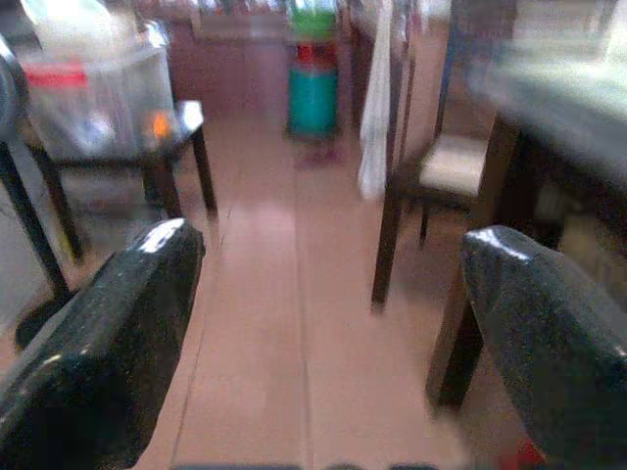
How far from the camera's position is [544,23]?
1.647 feet

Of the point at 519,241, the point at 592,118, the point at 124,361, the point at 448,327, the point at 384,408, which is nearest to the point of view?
the point at 124,361

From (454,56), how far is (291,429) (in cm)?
107.3

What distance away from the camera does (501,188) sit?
21.86 inches

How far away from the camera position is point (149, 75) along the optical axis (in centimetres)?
115.2

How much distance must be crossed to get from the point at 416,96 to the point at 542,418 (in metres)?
1.334

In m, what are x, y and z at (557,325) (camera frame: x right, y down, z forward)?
(0.040, 0.016, 0.065)

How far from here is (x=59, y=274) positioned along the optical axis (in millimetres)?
1042

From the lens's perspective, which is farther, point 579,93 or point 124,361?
point 579,93

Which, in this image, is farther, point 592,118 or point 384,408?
point 384,408

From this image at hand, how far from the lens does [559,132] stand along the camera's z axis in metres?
0.364

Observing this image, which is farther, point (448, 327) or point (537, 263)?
point (448, 327)

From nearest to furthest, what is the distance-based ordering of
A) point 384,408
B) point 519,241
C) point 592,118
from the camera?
point 519,241 → point 592,118 → point 384,408

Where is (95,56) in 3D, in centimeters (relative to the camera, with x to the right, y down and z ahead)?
(-55.3, -43.9, 100.5)

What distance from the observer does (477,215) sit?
62.2 centimetres

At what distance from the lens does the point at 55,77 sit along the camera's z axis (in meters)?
0.950

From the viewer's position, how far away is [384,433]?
2.867ft

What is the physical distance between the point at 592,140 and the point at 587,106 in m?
0.047

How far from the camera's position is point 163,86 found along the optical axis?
1259 millimetres

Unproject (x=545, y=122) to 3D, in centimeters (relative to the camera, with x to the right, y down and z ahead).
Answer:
(22.4, -10.4, 38.6)

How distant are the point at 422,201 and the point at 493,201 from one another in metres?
0.345

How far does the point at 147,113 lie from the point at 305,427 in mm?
947
